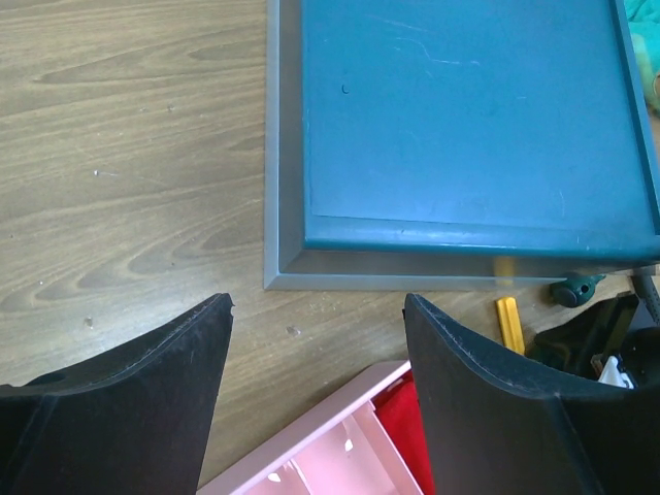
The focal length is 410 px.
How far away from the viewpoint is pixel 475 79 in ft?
0.755

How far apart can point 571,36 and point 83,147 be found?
0.363m

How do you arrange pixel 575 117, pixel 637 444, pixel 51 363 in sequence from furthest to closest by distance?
pixel 51 363
pixel 575 117
pixel 637 444

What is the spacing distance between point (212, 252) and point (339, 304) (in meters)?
0.114

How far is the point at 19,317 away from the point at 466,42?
1.140ft

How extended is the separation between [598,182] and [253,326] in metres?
0.260

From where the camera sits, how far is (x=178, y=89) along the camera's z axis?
348 mm

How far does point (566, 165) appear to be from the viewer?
23.5cm

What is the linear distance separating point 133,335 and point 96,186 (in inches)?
4.75

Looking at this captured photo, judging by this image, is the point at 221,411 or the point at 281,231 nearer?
the point at 281,231

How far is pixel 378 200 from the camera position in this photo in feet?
0.646

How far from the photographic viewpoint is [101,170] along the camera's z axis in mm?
317

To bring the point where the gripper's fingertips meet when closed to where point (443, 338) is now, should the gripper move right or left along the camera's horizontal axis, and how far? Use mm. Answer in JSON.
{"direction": "right", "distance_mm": 34}

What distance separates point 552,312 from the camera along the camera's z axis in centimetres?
40.6

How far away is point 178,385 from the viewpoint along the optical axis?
0.100m

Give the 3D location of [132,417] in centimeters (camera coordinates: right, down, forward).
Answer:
(-3.8, 3.2, 7.7)

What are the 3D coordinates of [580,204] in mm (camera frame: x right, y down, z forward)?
(143, -28, 231)

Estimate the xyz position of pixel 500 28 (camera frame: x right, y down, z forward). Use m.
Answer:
(0.103, -0.137, 0.244)

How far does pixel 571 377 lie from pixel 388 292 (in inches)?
11.28

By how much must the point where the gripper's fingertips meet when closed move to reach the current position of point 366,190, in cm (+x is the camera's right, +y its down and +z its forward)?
(2.3, -4.9, 4.7)

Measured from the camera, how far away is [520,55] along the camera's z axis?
244 millimetres

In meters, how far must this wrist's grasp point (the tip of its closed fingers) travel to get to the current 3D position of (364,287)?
0.186

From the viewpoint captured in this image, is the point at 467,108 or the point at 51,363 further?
the point at 51,363

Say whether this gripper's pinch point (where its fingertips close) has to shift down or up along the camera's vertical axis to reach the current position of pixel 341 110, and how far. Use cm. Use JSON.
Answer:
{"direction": "up", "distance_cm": 9.0}

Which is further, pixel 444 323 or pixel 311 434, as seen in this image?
pixel 311 434

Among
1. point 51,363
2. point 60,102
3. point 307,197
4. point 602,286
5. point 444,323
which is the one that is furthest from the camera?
point 602,286

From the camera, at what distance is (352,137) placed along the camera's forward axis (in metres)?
0.201
